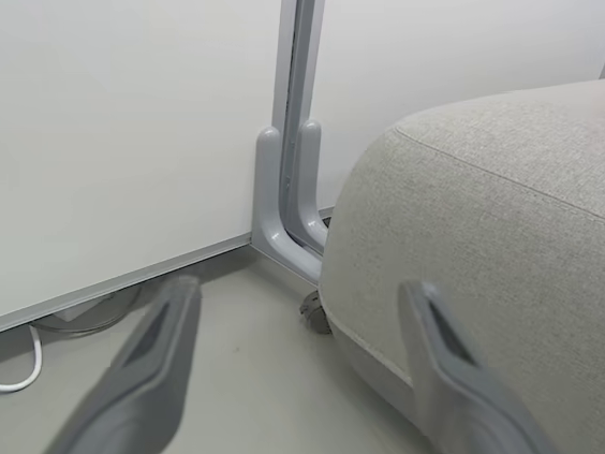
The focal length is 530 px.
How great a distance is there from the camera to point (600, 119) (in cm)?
47.9

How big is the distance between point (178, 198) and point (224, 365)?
0.734 feet

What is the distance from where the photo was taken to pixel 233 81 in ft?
2.188

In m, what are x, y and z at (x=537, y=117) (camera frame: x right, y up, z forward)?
(0.219, 0.102, 0.487)

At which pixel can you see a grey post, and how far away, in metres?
(289, 207), 0.830 metres

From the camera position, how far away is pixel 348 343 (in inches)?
22.62

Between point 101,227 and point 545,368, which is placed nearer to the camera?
point 545,368

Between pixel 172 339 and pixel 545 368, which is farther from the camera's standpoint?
pixel 545 368

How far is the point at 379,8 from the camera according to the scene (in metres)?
0.775

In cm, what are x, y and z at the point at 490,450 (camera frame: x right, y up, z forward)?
(2.4, -2.8, 6.4)

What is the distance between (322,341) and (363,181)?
0.288 metres

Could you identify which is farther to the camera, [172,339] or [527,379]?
[527,379]

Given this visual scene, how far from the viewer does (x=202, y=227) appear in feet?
2.415

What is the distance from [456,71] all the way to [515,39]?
187 millimetres

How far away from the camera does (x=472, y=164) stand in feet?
1.435

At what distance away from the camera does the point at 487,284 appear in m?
0.411

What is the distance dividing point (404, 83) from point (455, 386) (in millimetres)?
874

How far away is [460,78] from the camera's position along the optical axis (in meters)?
0.999
